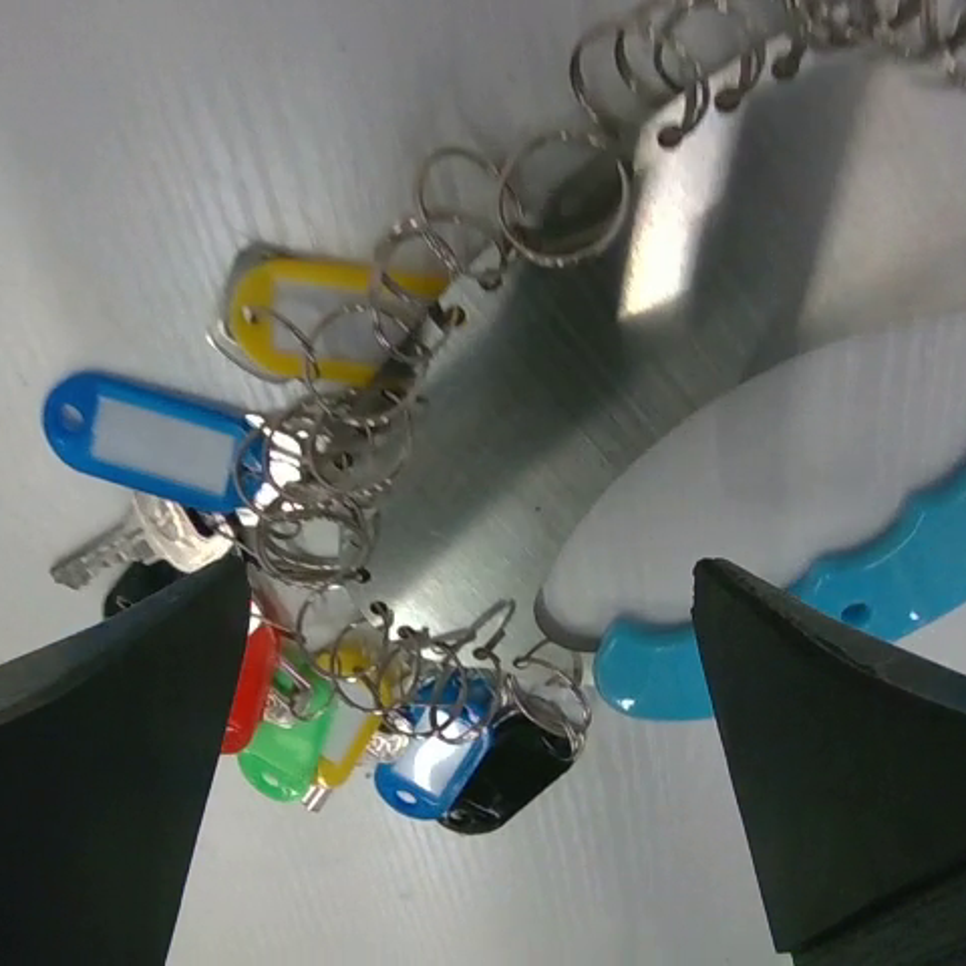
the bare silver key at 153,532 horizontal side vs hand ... left
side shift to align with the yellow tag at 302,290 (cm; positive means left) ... 3.1
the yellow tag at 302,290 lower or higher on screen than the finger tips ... higher
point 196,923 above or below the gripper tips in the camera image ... below
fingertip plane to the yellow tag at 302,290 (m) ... 0.042
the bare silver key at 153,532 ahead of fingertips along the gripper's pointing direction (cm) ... 2.4
